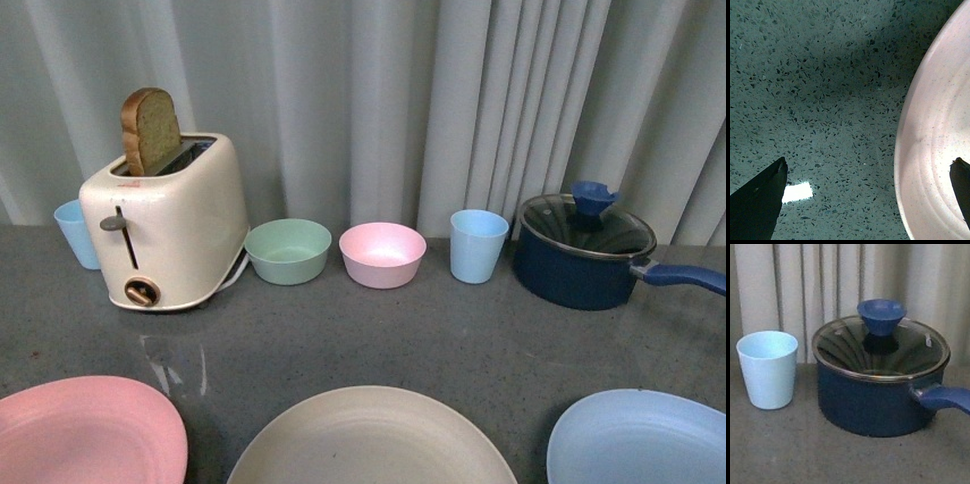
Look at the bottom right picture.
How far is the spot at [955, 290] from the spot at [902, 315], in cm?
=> 17.5 centimeters
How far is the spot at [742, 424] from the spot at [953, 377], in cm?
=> 31.6 centimeters
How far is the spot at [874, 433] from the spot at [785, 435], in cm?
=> 10.7 centimeters
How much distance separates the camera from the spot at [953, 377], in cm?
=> 70.5 centimeters
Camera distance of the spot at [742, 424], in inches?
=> 23.1 inches
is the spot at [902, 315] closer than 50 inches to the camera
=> Yes
